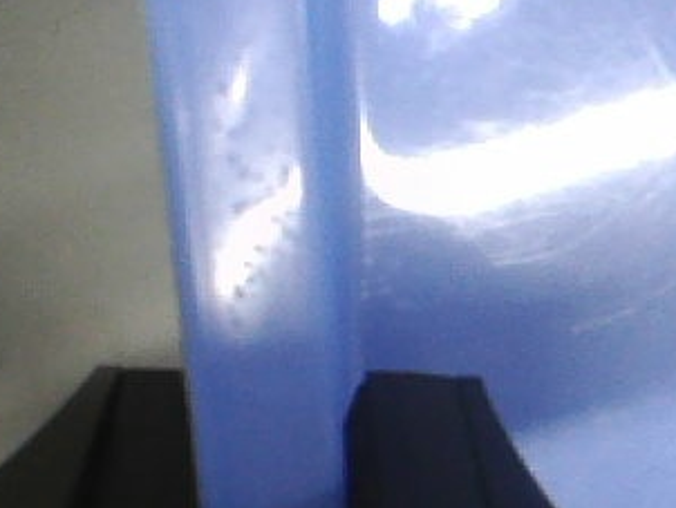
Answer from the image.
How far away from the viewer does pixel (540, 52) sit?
About 12.9cm
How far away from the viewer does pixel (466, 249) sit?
About 13.5cm
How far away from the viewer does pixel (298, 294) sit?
About 8.8cm
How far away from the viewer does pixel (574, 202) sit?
About 13.5cm
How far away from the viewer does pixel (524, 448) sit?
About 14.6cm
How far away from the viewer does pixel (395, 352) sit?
About 13.7cm
